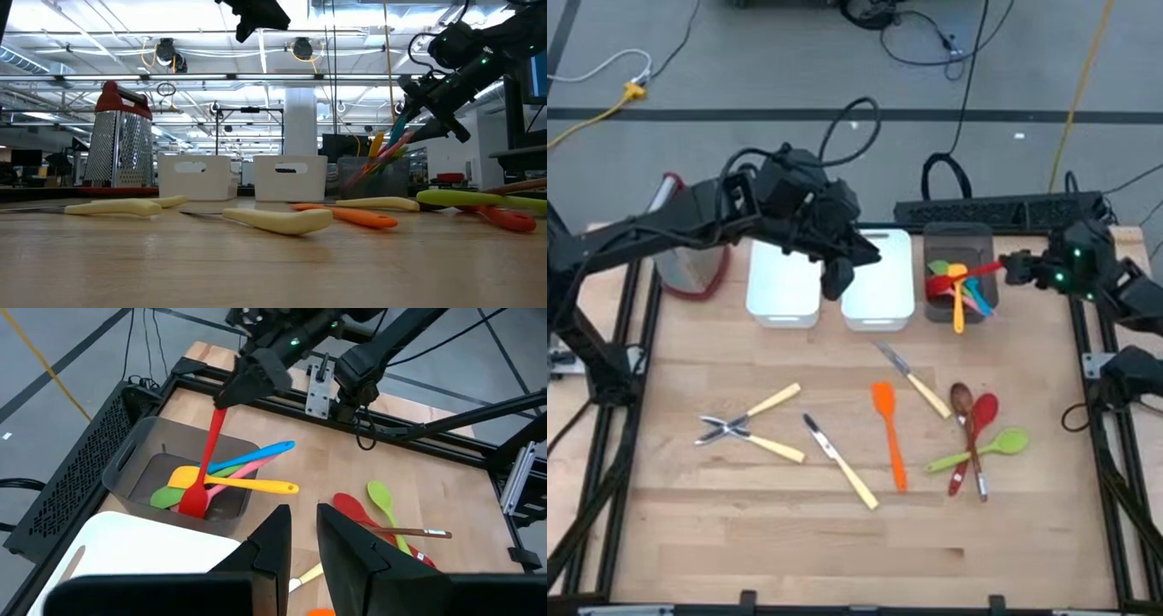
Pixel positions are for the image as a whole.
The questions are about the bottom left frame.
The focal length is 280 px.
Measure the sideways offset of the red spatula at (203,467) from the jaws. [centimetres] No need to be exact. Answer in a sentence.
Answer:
The arm's lateral step to align the jaws with the red spatula at (203,467) is 11 centimetres to the left.
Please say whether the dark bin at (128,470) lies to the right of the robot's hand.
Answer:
No
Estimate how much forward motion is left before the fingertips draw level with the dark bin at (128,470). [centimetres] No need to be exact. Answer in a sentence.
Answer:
Along the tool axis, the dark bin at (128,470) sits beyond the tool tip by 30 centimetres.
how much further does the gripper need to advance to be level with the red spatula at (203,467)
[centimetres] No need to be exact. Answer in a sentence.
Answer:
Along the gripper's pointing direction, the red spatula at (203,467) lies ahead of the fingertips by 27 centimetres.
